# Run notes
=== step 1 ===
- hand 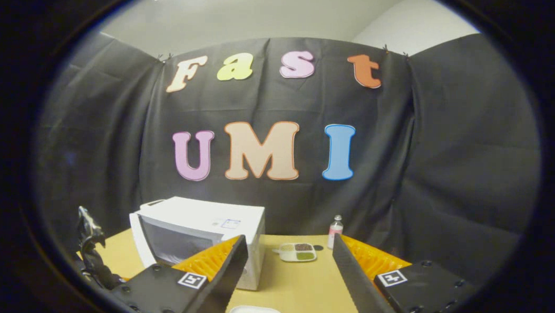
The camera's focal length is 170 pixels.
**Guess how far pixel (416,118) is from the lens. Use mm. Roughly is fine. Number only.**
675

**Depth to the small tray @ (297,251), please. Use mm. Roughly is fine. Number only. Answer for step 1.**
634

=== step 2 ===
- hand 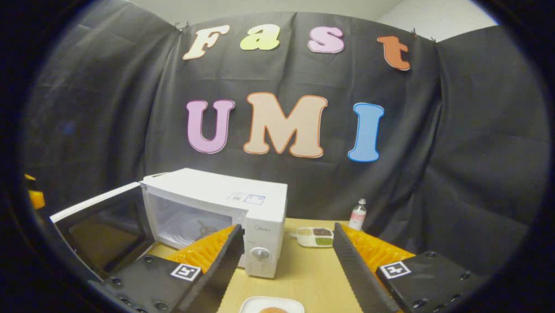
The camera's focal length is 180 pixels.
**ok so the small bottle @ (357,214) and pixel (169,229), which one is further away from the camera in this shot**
small bottle @ (357,214)

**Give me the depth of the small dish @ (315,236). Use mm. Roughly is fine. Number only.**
649

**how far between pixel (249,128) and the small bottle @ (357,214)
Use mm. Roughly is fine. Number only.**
661

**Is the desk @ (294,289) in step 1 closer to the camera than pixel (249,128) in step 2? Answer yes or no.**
Yes

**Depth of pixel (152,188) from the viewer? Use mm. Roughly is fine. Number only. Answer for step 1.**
871

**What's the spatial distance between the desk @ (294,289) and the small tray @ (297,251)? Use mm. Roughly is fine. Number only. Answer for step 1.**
242

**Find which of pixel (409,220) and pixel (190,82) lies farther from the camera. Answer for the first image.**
pixel (190,82)

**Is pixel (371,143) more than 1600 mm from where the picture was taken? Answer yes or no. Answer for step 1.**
No

